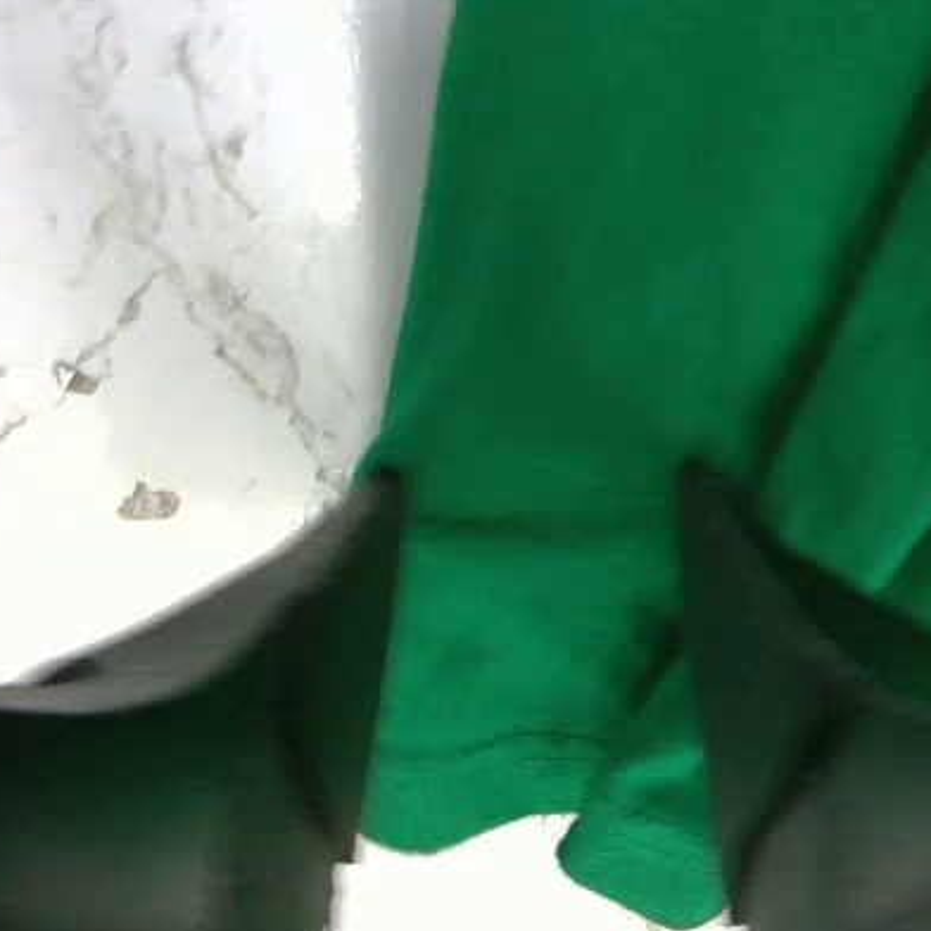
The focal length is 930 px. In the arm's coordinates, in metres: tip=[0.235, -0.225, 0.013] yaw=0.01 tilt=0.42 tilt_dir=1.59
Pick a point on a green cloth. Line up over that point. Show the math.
Green cloth: pixel (860, 181)
Going straight down, the gripper lands at: (535, 497)
Offset right in the image ≈ 0.043 m
Offset up in the image ≈ 0.053 m
Image right, in the arm's axes = (cos(yaw), sin(yaw)) = (cos(0.01), sin(0.01)) = (1.000, 0.010)
Image up, in the arm's axes = (-sin(yaw), cos(yaw)) = (-0.010, 1.000)
Move = offset right · image right + offset up · image up = 0.043 · (1.000, 0.010) + 0.053 · (-0.010, 1.000) = (0.042, 0.053) m
New position = tip + move = (0.235, -0.225) + (0.042, 0.053) = (0.277, -0.172) m
Distance to move = √(0.042² + 0.053²) = 0.068 m
Lined up before the move (within 0.02 m)? 0.068 ≥ 0.02, so no
